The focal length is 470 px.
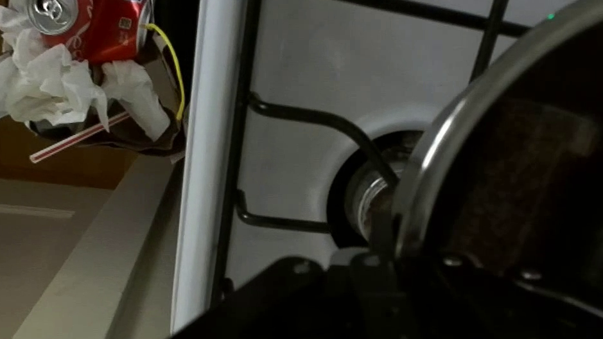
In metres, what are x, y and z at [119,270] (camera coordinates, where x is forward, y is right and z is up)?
(0.605, -0.236, -0.131)

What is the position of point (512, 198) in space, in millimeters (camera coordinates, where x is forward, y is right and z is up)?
(194, 87, -12)

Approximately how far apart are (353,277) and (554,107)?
122 millimetres

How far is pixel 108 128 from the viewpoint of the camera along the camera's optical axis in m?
0.487

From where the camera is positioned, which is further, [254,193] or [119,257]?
[119,257]

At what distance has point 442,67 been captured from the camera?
11.21 inches

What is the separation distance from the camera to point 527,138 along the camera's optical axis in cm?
19.0

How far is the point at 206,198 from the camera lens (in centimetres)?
26.5

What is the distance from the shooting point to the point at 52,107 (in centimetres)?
48.3

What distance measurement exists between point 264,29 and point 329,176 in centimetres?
9.7

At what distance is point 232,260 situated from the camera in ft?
0.966

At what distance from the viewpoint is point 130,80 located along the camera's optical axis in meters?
0.503

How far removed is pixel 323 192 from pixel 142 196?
61.5cm

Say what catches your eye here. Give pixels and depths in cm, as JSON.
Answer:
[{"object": "stovetop", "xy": [350, 54], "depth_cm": 27.4}]

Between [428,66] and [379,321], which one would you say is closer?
[379,321]

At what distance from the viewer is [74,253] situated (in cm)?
62.8
